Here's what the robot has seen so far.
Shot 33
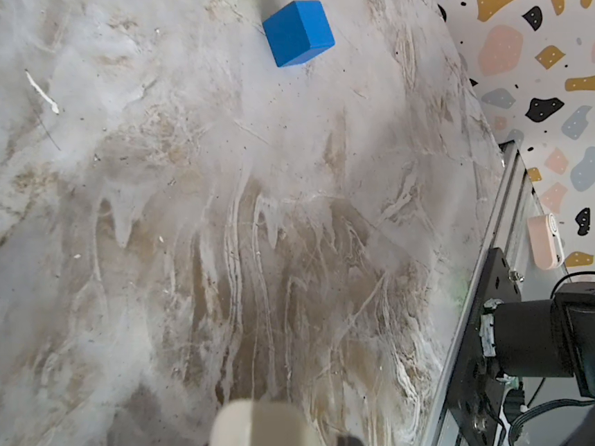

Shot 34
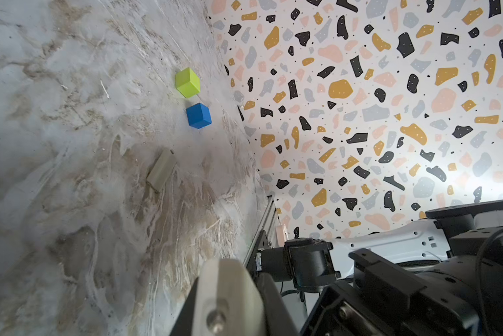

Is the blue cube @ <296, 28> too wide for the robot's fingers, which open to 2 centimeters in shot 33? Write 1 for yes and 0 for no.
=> 1
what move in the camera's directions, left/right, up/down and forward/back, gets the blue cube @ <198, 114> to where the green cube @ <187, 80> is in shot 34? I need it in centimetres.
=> left 1.7 / up 5.1 / back 0.8
